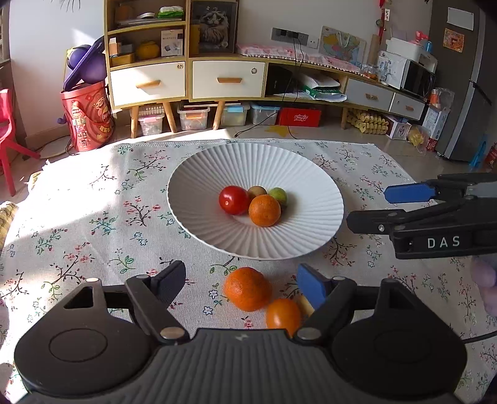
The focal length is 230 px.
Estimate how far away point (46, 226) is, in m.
0.232
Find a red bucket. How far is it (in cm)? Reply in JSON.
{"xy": [87, 110], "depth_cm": 86.5}
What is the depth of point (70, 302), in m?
0.067
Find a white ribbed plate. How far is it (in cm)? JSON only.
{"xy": [311, 219], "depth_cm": 26.1}
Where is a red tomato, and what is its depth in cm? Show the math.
Pixel: (233, 198)
Opposite edges: (218, 200), (249, 200)
Apparent span = 249 - 218 = 31 px
Physical span ~ 3.6 cm
Depth = focal length * physical span / apparent span = 230 * 3.6 / 31 = 26.7 cm
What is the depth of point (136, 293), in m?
0.082
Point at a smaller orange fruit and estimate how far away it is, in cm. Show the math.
Pixel: (264, 209)
Opposite edges: (248, 210), (280, 210)
Apparent span = 280 - 248 = 32 px
Physical span ~ 3.6 cm
Depth = focal length * physical span / apparent span = 230 * 3.6 / 32 = 25.9 cm
